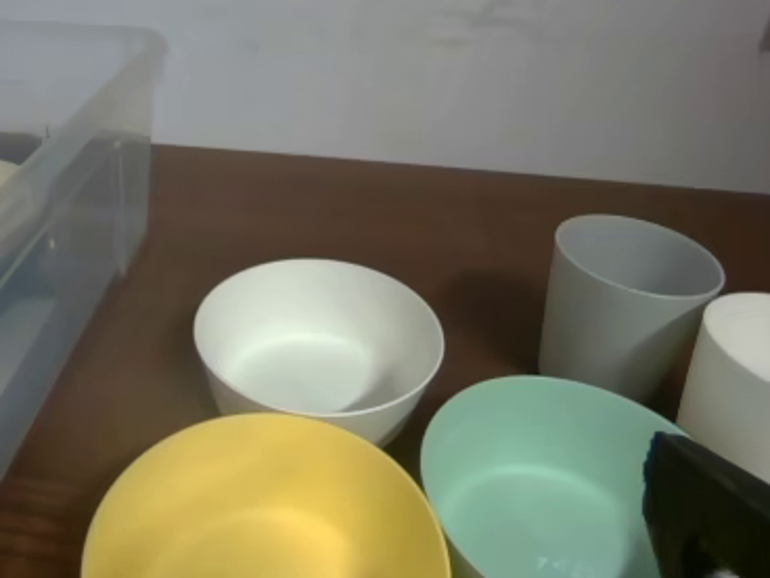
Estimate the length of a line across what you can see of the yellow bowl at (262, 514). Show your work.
True size ≈ 11.6 cm
Opposite edges: (97, 510), (432, 510)
Apparent size = 432 - 97 = 335 px
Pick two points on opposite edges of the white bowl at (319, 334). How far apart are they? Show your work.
True size ≈ 11.7 cm
Opposite edges: (195, 320), (437, 368)
Apparent size = sqrt((437 - 195)^2 + (368 - 320)^2) = 247 px
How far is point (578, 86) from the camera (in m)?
0.569
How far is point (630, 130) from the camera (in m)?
0.582
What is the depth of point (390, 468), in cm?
25.3
